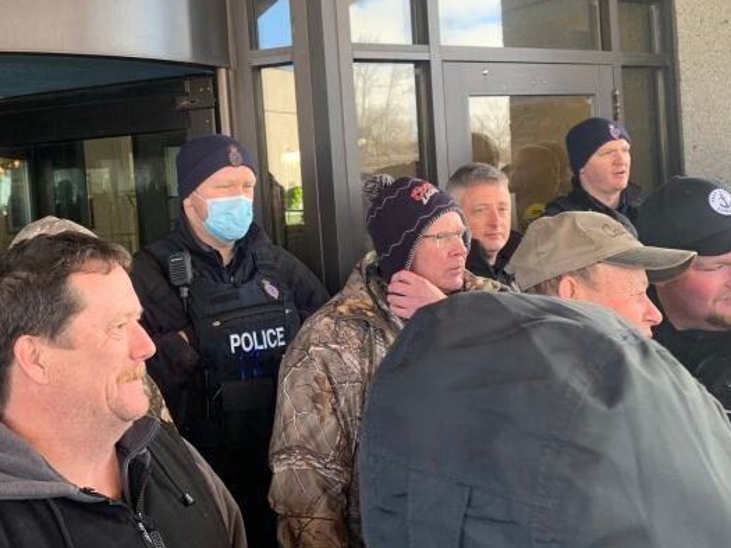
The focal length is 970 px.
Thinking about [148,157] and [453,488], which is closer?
[453,488]

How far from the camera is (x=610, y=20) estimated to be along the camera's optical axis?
17.6ft

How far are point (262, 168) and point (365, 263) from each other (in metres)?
1.38

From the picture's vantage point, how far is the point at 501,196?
3986mm

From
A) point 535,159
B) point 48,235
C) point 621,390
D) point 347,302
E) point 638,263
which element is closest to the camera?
point 621,390

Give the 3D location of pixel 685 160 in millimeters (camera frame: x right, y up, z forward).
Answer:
(1853, 658, 5748)

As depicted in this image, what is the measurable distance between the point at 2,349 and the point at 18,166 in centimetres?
312

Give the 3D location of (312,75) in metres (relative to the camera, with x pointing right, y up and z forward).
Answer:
(-0.23, 0.84, 4.12)

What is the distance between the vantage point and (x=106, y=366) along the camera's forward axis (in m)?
1.86

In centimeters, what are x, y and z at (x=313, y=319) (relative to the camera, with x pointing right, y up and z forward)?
(-15, -13, 282)

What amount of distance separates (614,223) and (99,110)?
2.58 meters

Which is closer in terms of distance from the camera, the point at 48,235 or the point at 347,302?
the point at 48,235

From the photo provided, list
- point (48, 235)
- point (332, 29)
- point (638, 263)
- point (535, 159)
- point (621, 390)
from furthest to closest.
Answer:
point (535, 159) > point (332, 29) > point (638, 263) > point (48, 235) > point (621, 390)

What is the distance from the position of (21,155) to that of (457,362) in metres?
4.09

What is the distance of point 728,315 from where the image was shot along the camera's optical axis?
2.58m

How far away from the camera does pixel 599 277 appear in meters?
2.45

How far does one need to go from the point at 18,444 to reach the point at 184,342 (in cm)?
151

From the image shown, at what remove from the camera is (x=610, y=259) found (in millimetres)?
2442

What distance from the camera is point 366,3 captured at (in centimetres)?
430

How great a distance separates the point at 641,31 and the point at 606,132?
1375 millimetres

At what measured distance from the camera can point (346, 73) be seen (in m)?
4.16

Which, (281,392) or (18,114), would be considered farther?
(18,114)

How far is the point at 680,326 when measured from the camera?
276 cm
